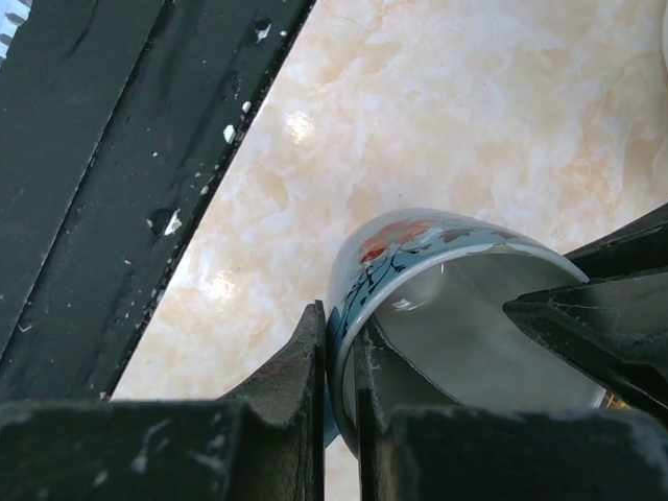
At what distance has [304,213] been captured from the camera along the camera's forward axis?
28.2 cm

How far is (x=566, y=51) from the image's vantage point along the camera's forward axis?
278 mm

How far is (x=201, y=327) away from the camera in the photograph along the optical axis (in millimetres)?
292

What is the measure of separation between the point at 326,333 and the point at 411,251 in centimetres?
3.3

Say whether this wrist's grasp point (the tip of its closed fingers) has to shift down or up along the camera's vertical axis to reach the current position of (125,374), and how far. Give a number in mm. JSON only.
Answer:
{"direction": "down", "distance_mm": 58}

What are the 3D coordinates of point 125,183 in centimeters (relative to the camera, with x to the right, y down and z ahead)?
(-11.7, -3.8, 26.0)

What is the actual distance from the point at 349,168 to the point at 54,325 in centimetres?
20.0

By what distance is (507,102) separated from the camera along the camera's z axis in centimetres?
28.2

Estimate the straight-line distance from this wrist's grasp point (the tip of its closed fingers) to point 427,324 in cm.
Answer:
4.5

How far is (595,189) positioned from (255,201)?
0.234 metres

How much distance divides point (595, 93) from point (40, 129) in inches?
13.10

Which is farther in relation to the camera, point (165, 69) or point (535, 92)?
point (535, 92)

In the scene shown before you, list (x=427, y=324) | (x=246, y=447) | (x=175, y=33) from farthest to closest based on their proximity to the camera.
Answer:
(x=175, y=33), (x=427, y=324), (x=246, y=447)

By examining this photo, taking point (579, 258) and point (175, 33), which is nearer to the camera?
point (579, 258)

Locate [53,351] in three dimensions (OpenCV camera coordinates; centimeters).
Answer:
(-16.9, 6.1, 28.0)

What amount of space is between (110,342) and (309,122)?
0.182m

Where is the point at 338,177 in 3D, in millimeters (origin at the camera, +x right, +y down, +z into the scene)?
(3, -45, 279)

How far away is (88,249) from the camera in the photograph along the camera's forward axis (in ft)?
0.875

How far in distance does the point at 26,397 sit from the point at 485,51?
1.159 feet

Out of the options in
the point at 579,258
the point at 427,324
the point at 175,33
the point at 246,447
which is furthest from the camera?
the point at 175,33

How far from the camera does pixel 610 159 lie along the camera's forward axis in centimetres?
30.3

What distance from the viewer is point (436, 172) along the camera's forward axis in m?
0.287

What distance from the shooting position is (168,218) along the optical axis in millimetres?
270

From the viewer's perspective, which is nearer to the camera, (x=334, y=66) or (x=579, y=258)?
(x=579, y=258)

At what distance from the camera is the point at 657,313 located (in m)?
0.076

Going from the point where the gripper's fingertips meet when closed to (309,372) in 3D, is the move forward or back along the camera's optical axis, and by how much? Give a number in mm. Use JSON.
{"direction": "back", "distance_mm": 59}

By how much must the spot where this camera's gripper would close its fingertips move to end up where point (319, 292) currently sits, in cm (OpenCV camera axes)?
(-1.3, 0.6, 14.9)
